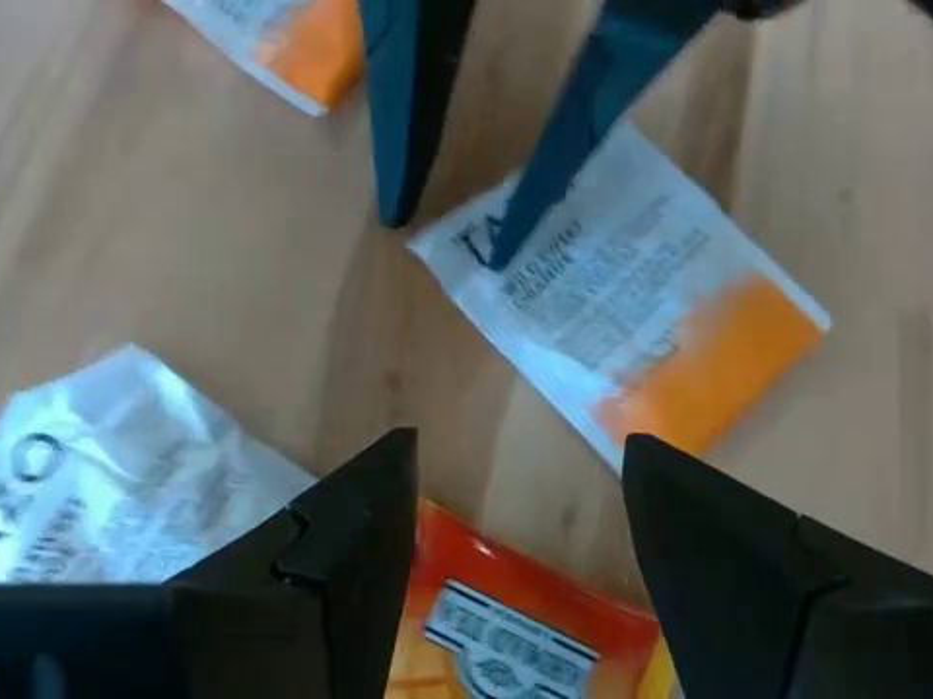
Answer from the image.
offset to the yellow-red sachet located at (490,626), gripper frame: left 7 millimetres, down 36 millimetres, forward 0 millimetres
